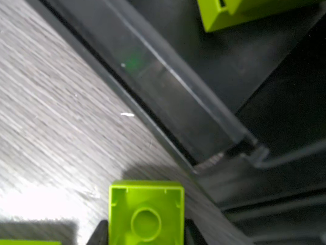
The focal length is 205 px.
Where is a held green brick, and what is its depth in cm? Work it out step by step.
Position in the image: (146, 244)
Endpoints: (108, 237), (183, 237)
Span in the image = 183 - 108 = 75 px
Actual span: about 3.1 cm
Distance from the camera = focal length * actual span / span in the image = 205 * 3.1 / 75 = 8.5 cm
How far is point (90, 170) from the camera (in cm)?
10.1
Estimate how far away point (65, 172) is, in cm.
10.1
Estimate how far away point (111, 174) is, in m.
0.101
